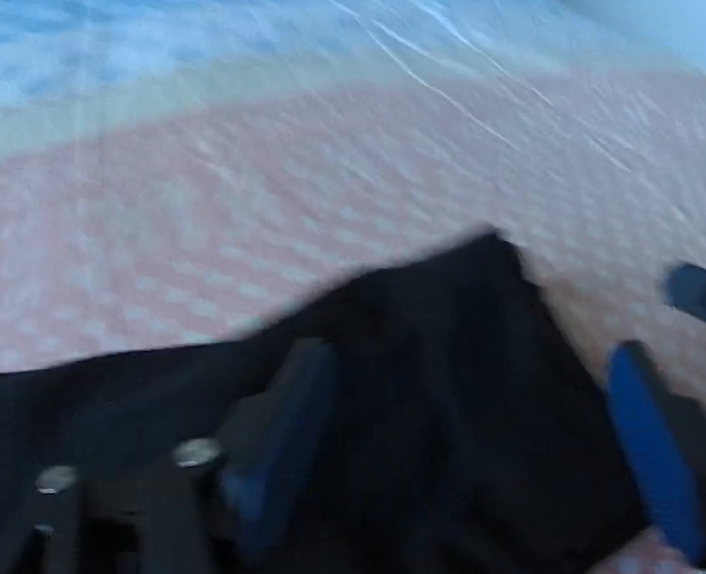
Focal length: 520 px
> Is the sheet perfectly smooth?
No, it has some creases, most visibly towards the upper right.
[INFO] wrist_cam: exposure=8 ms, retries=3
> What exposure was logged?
8 ms
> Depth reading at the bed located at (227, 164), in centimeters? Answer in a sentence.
The bed located at (227, 164) lies at roughly 34.6 cm from the camera.
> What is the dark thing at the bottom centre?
A piece of black cloth
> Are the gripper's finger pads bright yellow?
No, the gripper's finger pads are blue.
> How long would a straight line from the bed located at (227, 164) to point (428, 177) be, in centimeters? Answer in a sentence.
distance from the bed located at (227, 164) to point (428, 177) is roughly 14.2 cm
